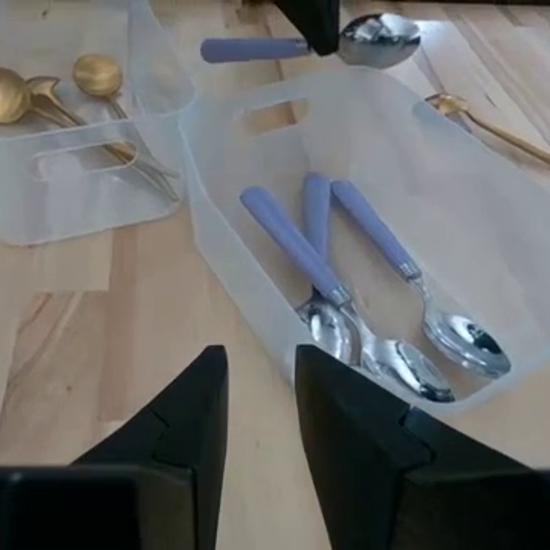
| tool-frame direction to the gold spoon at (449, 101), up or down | up |
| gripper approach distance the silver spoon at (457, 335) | 0.14 meters |
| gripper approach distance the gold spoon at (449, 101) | 0.38 meters |
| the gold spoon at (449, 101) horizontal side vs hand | right |
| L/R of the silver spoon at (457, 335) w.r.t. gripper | right |
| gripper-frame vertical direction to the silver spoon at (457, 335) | down |
